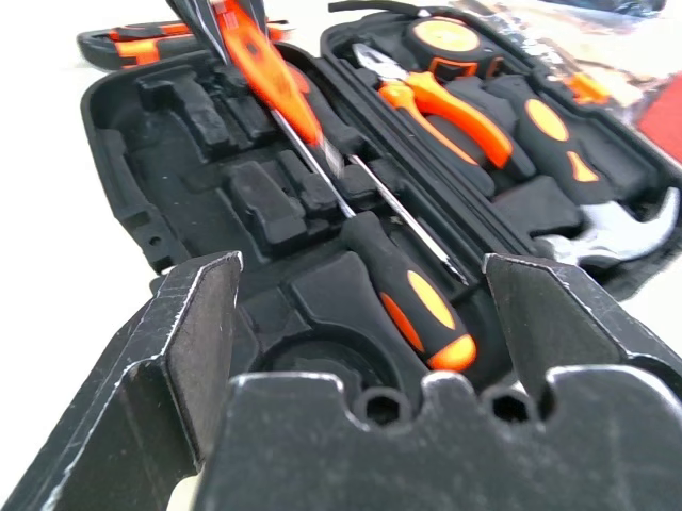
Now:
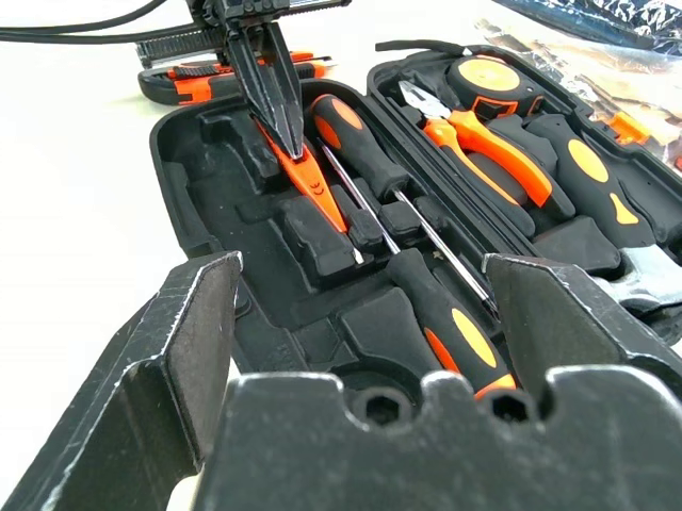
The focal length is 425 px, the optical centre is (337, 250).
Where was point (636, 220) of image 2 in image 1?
[595, 178]
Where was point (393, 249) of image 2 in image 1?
[347, 213]
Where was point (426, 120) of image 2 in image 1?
[382, 82]
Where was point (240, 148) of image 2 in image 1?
[183, 114]
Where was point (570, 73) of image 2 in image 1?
[533, 36]
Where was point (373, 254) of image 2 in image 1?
[327, 220]
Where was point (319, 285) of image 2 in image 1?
[270, 254]
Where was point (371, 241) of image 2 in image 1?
[324, 205]
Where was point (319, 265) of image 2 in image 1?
[268, 232]
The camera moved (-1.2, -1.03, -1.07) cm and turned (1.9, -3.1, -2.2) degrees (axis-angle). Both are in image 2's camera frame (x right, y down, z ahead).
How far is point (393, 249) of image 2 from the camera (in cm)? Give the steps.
Same point in image 1: (347, 213)
Lens distortion: small
With the camera's turn undone = (347, 213) rotated by (-1.9, 3.1, 2.2) degrees = (371, 228)
Shift in x = 371 - 393 = -22 px
Pixels from centre = 371 - 337 = 34 px
Depth = (focal length * move right - pixels from centre * move ahead) / shift = (425 * (-1.2) - 34 * (-1.07)) / (-22) = (-510 - (-36.38)) / (-22) = -473.62 / (-22) = 21.5 cm
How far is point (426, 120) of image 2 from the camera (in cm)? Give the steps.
Same point in image 1: (382, 82)
Lens distortion: small
With the camera's turn undone = (382, 82) rotated by (-1.9, 3.1, 2.2) degrees = (411, 99)
Shift in y = 99 - 120 = -21 px
Pixels from centre = 99 - 250 = -151 px
Depth = (focal length * move down - pixels from centre * move ahead) / shift = (425 * (-1.03) - (-151) * (-1.07)) / (-21) = (-437.75 - 161.57) / (-21) = -599.32 / (-21) = 28.5 cm
